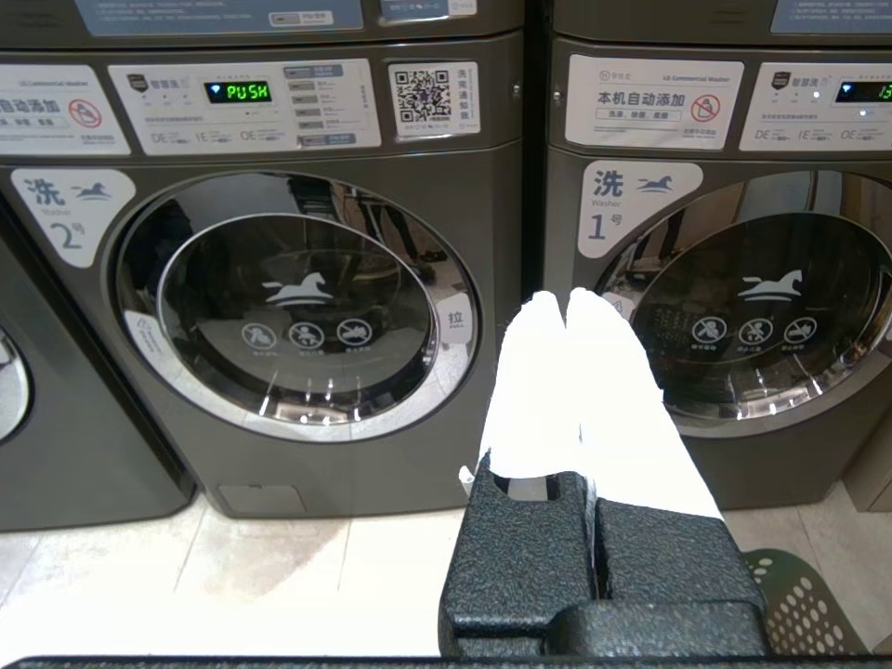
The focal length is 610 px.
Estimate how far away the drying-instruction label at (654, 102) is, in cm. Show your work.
Physical size ~ 19.3 cm
Edge pixels: (566, 99), (734, 106)
Size in pixels = sqrt((734 - 566)**2 + (106 - 99)**2) = 168 px
Depth = focal length * physical size / size in pixels = 610 * 19.3 / 168 = 70.1 cm
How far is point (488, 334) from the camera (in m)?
0.990
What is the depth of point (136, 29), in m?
0.623
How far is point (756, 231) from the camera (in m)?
0.841
